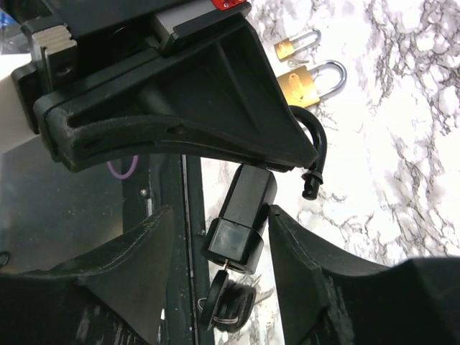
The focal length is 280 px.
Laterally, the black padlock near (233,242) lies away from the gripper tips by 0.7cm right.
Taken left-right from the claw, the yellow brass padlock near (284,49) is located 9.5cm right.
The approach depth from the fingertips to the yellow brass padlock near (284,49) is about 36.6cm.
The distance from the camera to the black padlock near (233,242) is 12.6cm.
